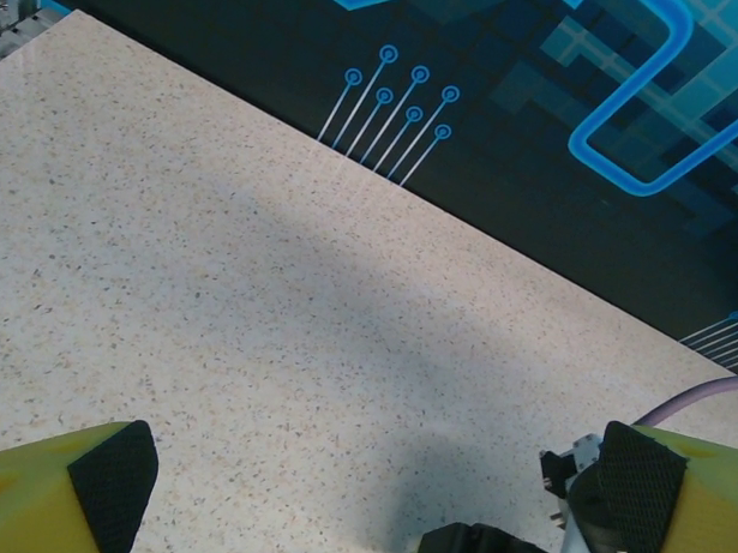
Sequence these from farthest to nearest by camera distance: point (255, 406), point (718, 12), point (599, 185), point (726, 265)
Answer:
1. point (726, 265)
2. point (599, 185)
3. point (718, 12)
4. point (255, 406)

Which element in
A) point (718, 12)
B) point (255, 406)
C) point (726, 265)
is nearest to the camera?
point (255, 406)

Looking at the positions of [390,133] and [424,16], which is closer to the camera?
[424,16]

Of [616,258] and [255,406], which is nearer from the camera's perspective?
[255,406]

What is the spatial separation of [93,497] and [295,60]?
46.9 cm

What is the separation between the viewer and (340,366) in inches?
15.27

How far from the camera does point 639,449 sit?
0.081 m

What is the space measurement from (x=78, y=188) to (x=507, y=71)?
15.36 inches

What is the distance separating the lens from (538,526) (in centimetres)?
40.1

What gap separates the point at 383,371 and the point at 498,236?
28.2 cm

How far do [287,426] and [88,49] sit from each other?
1.283 ft

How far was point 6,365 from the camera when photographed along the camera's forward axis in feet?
0.904

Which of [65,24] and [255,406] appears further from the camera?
[65,24]

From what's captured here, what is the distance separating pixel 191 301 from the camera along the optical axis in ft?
1.160

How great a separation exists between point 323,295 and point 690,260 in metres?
0.479

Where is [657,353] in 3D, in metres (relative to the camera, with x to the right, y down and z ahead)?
(0.406, 0.108, 0.651)

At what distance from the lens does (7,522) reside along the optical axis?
0.193 feet

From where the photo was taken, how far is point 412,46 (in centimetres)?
44.3

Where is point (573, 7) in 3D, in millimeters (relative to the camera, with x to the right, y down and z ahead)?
(177, -233, 400)

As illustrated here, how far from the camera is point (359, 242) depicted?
474mm

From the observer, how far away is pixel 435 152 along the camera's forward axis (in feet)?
1.719

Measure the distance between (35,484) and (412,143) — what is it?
0.498m

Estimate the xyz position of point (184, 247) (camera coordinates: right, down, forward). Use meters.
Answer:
(-0.148, -0.023, 0.375)
